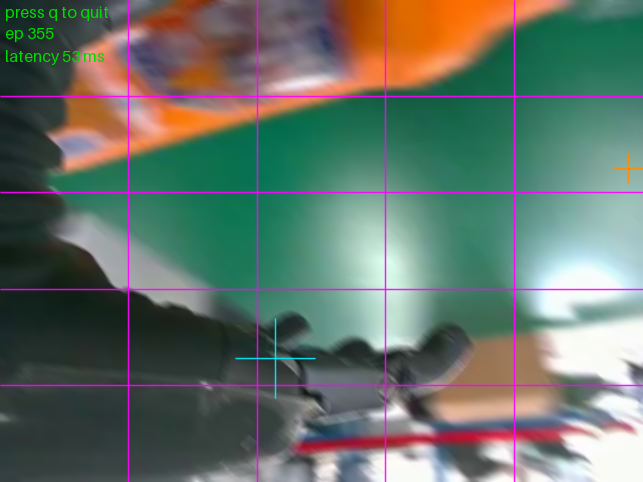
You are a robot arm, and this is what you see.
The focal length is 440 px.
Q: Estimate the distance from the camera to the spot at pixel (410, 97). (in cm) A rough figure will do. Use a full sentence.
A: From where the picture was taken, the spot at pixel (410, 97) is about 26 centimetres away.
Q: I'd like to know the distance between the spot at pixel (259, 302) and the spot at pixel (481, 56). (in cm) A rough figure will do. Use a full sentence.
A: The straight-line distance between the spot at pixel (259, 302) and the spot at pixel (481, 56) is 43 centimetres.
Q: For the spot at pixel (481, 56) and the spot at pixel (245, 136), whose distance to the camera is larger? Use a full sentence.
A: Of the spot at pixel (481, 56) and the spot at pixel (245, 136), the one with the larger depth is the spot at pixel (245, 136).
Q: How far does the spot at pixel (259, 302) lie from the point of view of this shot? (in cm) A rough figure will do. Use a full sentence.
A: Measured from the camera, the spot at pixel (259, 302) is 58 centimetres away.
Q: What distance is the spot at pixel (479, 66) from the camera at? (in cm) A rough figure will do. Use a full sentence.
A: The spot at pixel (479, 66) has a depth from the camera of 23 centimetres.
